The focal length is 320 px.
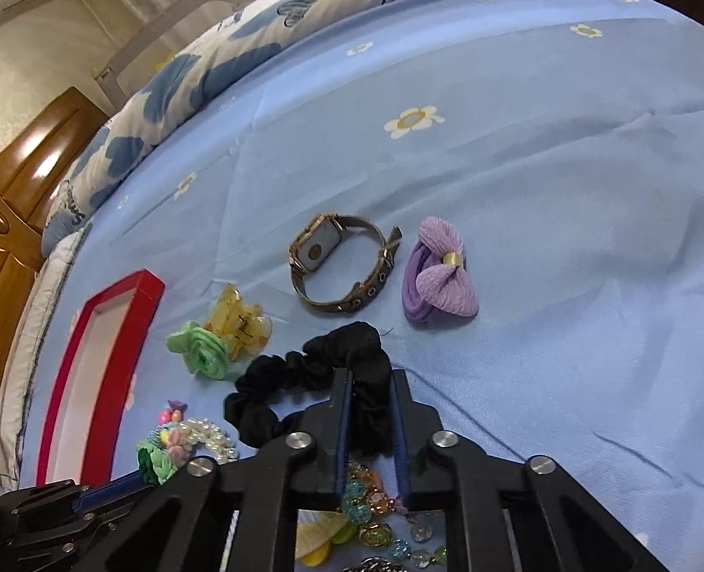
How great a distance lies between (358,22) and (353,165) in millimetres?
558

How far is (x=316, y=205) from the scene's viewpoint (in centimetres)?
22.5

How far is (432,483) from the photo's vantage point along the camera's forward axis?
6.2cm

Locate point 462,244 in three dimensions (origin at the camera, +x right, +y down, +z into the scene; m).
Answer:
(0.055, -0.021, 0.153)

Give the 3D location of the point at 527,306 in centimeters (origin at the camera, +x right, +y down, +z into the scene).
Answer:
(7.3, 0.8, 12.1)

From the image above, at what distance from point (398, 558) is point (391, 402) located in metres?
0.065

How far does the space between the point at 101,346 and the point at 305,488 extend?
14.80 inches

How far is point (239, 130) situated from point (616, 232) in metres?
0.460

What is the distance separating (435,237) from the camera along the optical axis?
0.465ft

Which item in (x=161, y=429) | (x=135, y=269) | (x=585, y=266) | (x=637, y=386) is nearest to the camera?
(x=637, y=386)

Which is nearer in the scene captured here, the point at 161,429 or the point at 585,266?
the point at 585,266

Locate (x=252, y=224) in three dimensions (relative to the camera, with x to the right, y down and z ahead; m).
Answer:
(-0.081, -0.050, 0.251)

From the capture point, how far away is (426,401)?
0.394 feet

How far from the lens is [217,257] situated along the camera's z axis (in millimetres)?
252

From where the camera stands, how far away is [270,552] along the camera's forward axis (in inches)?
1.59

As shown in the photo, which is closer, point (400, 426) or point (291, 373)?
point (400, 426)

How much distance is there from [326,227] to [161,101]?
0.816 meters

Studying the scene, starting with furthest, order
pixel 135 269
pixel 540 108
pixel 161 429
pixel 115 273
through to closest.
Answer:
pixel 115 273
pixel 135 269
pixel 540 108
pixel 161 429

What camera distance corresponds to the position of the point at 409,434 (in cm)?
7.8

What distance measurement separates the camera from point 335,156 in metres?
0.251

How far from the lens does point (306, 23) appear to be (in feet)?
1.787

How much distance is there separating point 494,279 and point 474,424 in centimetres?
6.5
